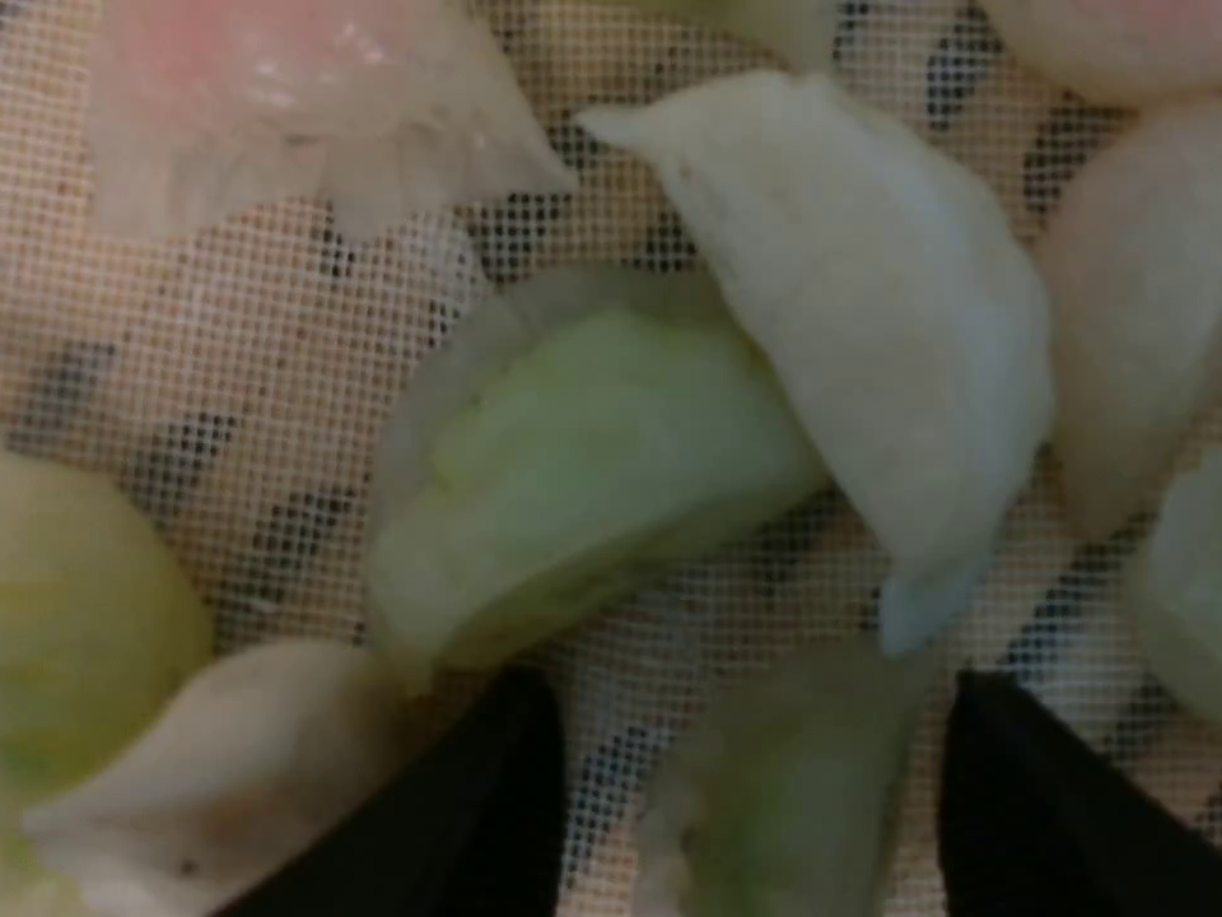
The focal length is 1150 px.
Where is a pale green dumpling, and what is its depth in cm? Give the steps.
Location: (792, 790)
Opposite edges: (664, 757), (898, 803)
Apparent size = sqrt((898 - 664)^2 + (803 - 757)^2) = 238 px
Real size ≈ 2.3 cm
Distance from the camera = focal length * real size / apparent size = 1150 * 2.3 / 238 = 11.1 cm
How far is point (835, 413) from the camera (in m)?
0.097
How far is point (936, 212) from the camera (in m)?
0.097
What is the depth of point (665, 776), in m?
0.113
